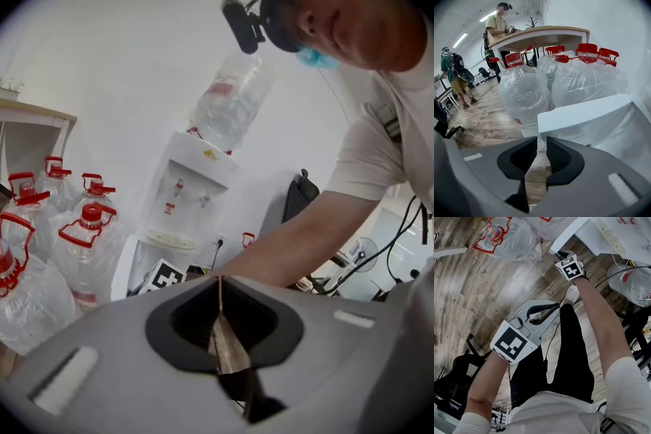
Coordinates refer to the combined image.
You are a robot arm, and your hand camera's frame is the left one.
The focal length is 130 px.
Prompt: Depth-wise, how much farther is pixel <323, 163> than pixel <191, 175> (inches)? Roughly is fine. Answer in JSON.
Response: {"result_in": 20}

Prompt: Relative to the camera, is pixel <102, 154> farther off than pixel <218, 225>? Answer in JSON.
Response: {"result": false}

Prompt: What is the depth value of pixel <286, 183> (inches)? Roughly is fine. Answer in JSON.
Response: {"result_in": 36}

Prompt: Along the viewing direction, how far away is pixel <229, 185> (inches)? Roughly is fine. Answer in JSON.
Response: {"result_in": 19}

